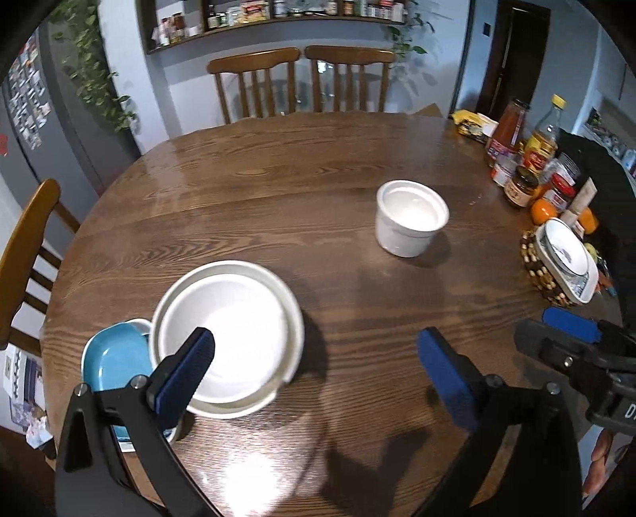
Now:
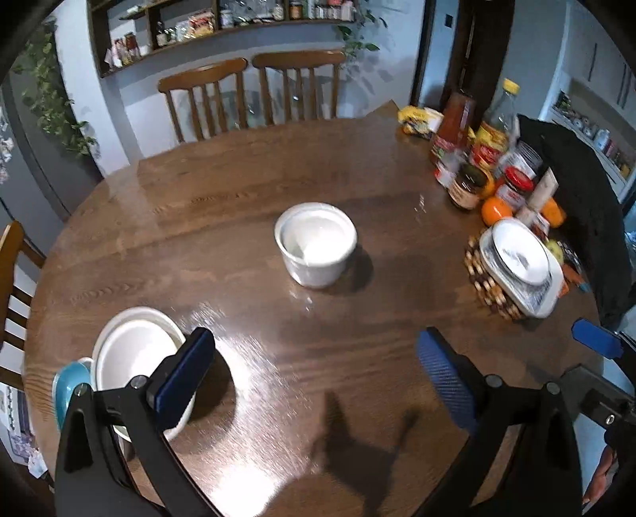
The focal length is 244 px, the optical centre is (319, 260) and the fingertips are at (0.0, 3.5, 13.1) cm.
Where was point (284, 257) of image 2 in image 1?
[380, 224]
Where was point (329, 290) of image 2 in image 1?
[414, 260]
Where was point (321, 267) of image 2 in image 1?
[419, 234]
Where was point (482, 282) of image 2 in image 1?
[535, 270]
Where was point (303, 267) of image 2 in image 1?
[402, 233]
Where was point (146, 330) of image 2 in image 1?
[229, 285]
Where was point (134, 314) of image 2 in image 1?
[213, 269]
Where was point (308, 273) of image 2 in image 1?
[403, 241]
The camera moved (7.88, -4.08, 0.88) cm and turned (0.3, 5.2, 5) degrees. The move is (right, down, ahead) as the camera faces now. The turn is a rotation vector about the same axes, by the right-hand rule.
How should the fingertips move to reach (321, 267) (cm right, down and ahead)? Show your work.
In image 1: (419, 234)
Lens distortion: too large to triangulate
Depth by eye ≈ 23.9 cm
Right of the camera = (x - centre x) × depth / focal length = (321 - 319) × 23.9 / 244 = 0.2 cm
Down from the camera = (y - centre y) × depth / focal length = (267 - 260) × 23.9 / 244 = 0.7 cm
Offset = (right, down, depth) - fingertips = (0.2, 0.7, 23.9) - (0.0, 3.5, 13.1) = (0.2, -2.8, 10.8) cm
If I closed now, would that point be between the fingertips? no
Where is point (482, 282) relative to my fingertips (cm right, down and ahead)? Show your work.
In image 1: (535, 270)
Lens distortion: too large to triangulate
Depth by eye ≈ 27.3 cm
Right of the camera ≈ 21.9 cm
Down from the camera ≈ 3.1 cm
Offset = (right, down, depth) - fingertips = (21.9, 3.1, 27.3) - (0.0, 3.5, 13.1) = (21.9, -0.4, 14.2) cm
If I closed now, would that point be between the fingertips? no
